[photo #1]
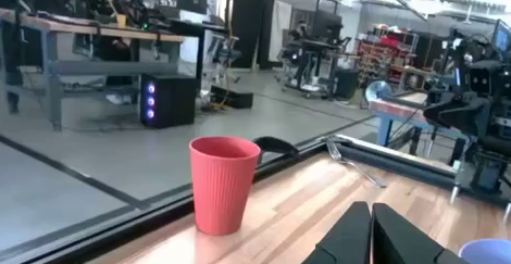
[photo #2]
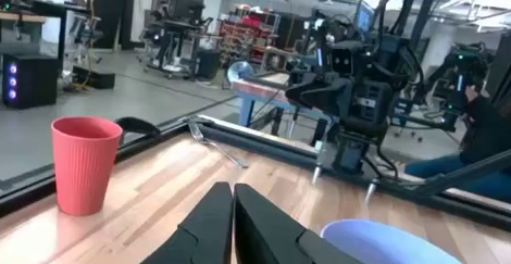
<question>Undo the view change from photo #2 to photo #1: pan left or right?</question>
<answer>Right</answer>
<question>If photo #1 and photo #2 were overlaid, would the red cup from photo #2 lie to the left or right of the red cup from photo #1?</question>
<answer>Left</answer>
